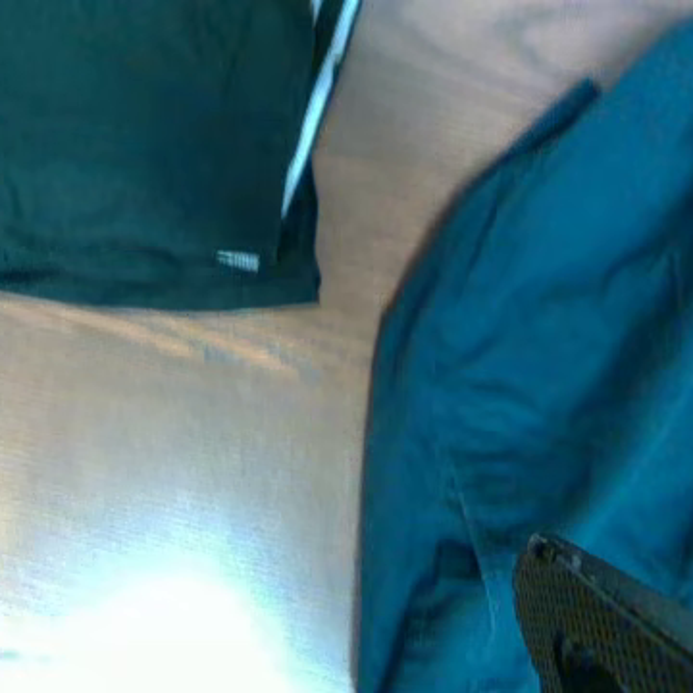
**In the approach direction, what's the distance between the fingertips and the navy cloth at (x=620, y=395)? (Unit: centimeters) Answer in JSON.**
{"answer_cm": 24.4}

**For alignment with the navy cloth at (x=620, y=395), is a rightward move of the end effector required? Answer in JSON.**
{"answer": true}

